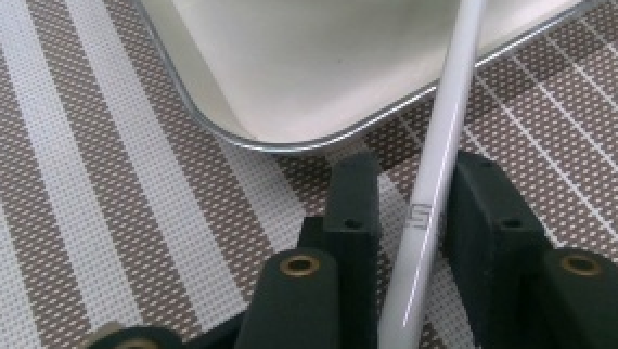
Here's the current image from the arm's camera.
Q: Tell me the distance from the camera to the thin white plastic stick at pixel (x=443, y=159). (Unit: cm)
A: 8.3 cm
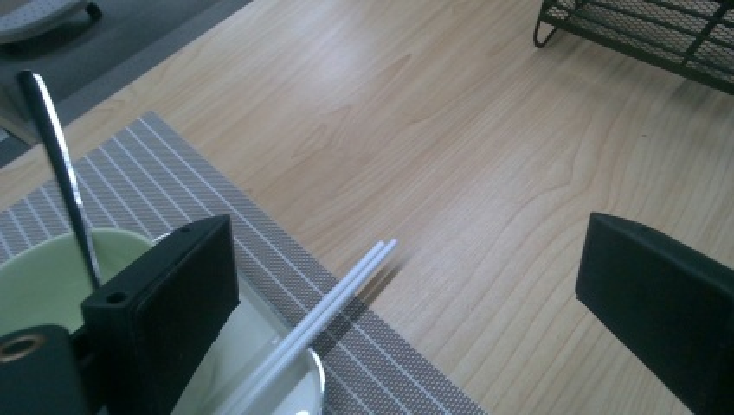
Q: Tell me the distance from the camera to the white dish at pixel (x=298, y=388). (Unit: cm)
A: 19.1 cm
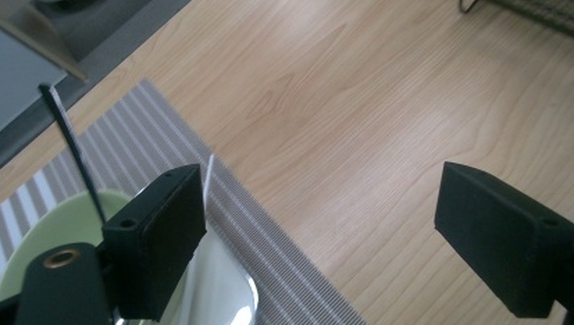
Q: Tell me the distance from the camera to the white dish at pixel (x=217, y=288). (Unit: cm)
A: 22.6 cm
